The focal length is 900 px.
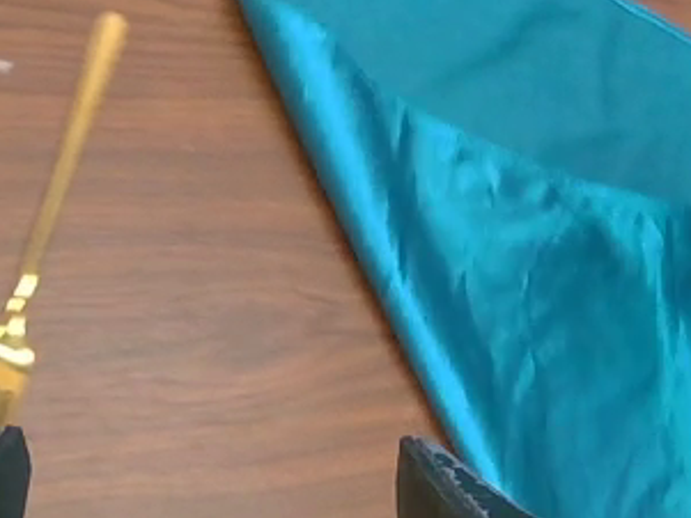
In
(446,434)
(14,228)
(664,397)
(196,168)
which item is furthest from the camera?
(664,397)

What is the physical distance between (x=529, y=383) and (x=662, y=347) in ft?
0.326

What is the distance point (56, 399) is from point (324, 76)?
0.206 meters

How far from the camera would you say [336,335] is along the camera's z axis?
425mm

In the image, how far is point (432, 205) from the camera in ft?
1.532

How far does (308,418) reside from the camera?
1.342 ft

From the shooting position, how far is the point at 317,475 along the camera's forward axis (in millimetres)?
405

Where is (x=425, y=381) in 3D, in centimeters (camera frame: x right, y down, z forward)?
(3.9, 6.0, 44.2)

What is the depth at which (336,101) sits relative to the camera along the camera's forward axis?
0.451 m

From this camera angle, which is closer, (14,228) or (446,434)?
(14,228)

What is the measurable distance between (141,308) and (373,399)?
4.73 inches

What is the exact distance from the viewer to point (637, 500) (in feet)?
1.597

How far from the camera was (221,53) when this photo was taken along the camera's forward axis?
428 mm

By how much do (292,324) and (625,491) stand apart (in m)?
0.209

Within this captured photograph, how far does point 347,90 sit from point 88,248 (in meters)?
0.158

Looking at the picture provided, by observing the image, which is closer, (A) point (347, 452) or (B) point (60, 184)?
(B) point (60, 184)

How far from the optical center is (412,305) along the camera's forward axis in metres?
0.444

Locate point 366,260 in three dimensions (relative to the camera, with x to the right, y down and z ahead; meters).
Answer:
(0.009, 0.001, 0.441)

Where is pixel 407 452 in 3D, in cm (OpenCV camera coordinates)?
(0.9, 3.0, 13.7)

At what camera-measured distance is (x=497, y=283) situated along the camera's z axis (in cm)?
47.6

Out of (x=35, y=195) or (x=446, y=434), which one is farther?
(x=446, y=434)

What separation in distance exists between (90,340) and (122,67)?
12.6cm

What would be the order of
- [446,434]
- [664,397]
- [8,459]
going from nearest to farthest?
[8,459]
[446,434]
[664,397]
